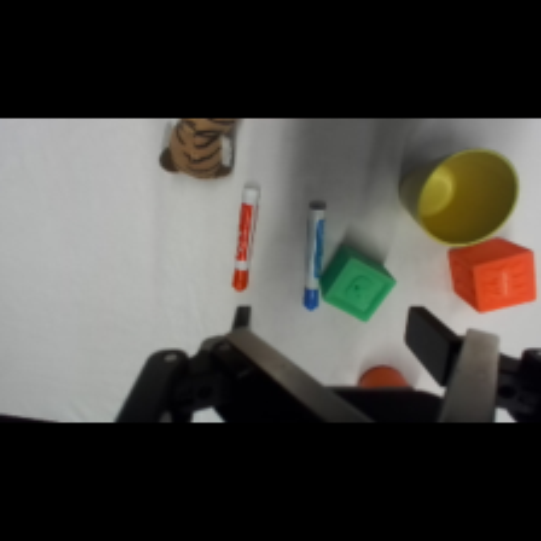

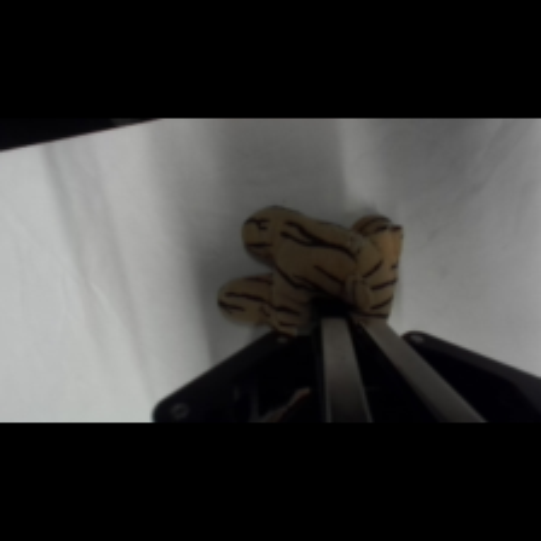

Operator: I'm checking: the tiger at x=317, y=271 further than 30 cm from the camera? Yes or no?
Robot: No
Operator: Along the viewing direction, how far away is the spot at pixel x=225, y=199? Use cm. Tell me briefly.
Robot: The depth is 18.2 cm.
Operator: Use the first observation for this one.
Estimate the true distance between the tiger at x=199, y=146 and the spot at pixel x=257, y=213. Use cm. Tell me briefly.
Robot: Close to 9.8 cm.
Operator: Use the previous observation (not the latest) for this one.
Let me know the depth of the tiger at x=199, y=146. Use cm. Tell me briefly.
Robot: 26.2 cm.
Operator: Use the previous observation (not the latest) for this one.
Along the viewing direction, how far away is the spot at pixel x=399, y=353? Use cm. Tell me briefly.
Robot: Close to 38.3 cm.
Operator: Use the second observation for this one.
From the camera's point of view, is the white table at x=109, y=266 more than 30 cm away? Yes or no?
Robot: No
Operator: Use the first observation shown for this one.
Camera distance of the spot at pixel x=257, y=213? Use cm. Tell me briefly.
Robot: It's about 33.3 cm away.
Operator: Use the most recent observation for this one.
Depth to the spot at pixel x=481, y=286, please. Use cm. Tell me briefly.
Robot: It's roughly 19.4 cm from the lens.
